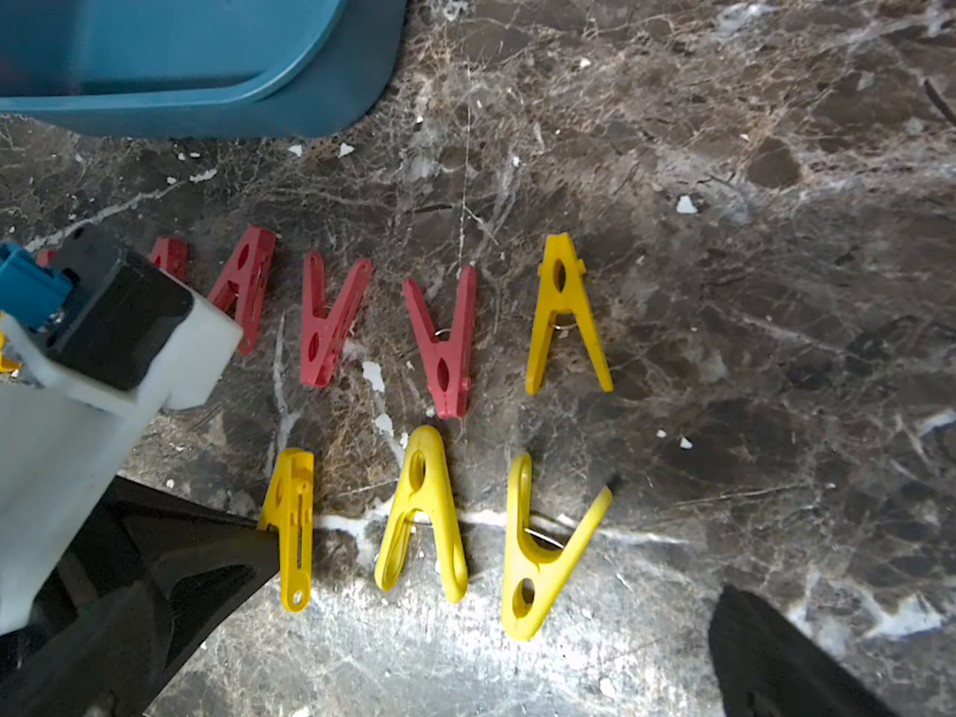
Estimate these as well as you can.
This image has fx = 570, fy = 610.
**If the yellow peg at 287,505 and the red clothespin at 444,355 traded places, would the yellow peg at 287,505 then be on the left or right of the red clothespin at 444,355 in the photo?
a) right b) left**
a

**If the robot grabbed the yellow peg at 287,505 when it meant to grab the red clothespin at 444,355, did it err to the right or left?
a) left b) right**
a

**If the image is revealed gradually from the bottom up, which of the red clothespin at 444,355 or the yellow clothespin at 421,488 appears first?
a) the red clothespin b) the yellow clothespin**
b

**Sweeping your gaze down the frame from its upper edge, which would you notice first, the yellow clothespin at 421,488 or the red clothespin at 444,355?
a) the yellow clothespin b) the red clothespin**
b

